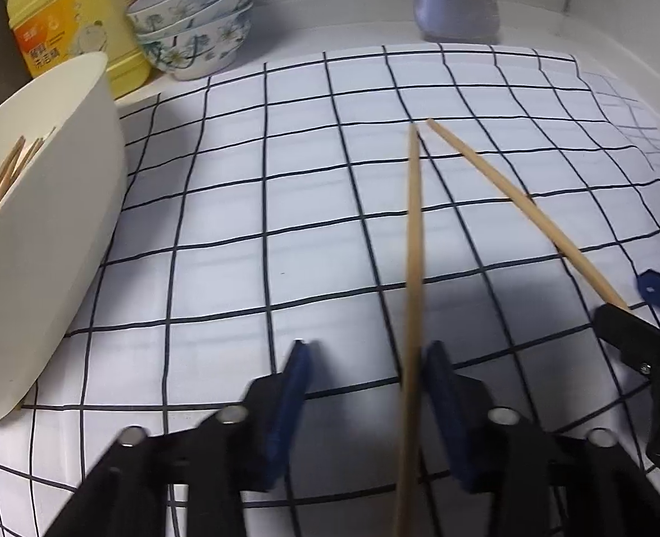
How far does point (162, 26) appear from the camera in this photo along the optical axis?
0.693 feet

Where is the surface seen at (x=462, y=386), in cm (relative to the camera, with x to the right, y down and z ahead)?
(3.6, 3.3, 8.6)

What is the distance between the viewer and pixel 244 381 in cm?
12.5

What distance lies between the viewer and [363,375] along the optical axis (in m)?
0.123

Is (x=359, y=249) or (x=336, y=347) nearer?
(x=336, y=347)

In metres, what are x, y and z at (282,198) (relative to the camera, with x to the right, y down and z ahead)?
(-0.025, -0.036, 0.174)

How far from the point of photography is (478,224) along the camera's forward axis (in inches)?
6.11

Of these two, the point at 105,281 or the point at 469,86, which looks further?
the point at 469,86

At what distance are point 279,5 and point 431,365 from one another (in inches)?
15.32

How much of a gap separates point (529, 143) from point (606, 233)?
0.261 feet

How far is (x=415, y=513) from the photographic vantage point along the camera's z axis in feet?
0.306

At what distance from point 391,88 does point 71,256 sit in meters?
0.226

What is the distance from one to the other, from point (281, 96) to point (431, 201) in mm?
139

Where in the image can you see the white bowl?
[31, 225]

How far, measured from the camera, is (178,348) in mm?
134

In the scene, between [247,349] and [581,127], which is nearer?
[247,349]

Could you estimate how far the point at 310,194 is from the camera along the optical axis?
174 millimetres

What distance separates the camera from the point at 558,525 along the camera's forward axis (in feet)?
0.260
